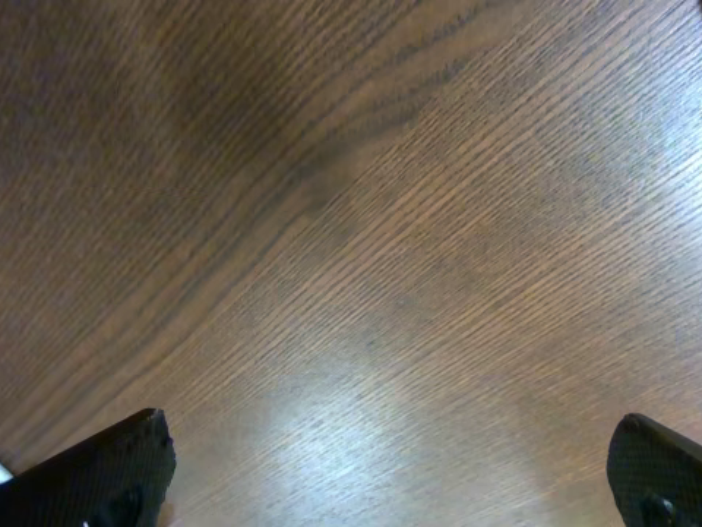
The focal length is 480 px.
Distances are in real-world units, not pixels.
Input: How much distance lies between the spot at (87, 477) and the spot at (239, 395), point to point?
Output: 15.2 cm.
Input: Which has the lower depth value, the spot at (37, 337) or the spot at (438, 142)?
Output: The spot at (438, 142).
Input: What depth would a depth sensor at the camera report for the spot at (698, 138)?
Output: 13.5 cm.
Input: Could you check if the spot at (87, 477) is closer to the camera than 10 cm? True or false?
Output: True.
Input: What's the depth of the spot at (571, 122) in this frame?
Output: 13.9 cm.
Input: Checking: how far is the spot at (404, 387) from the spot at (37, 337)?
Output: 16.2 cm.
Input: is the spot at (404, 387) further away than 40 cm from cam
True or false?
Output: False.
Input: Distance from the spot at (698, 138) to the spot at (438, 142)?
Output: 7.9 cm.
